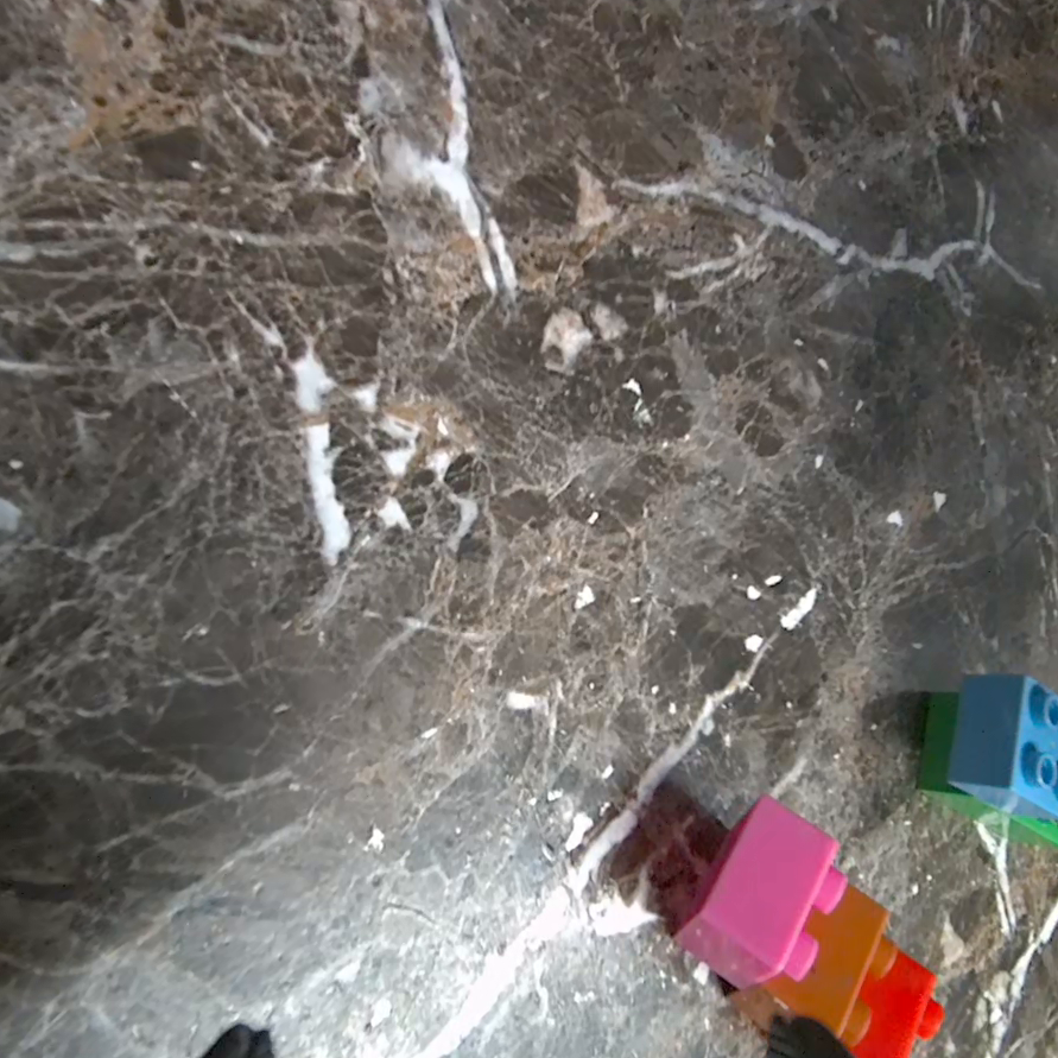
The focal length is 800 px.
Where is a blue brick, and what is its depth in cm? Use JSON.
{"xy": [1024, 734], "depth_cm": 22.5}
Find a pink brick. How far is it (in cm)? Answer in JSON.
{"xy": [771, 878], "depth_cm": 17.7}
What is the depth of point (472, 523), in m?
0.18
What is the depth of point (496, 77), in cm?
18.9
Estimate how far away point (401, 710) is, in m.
0.17
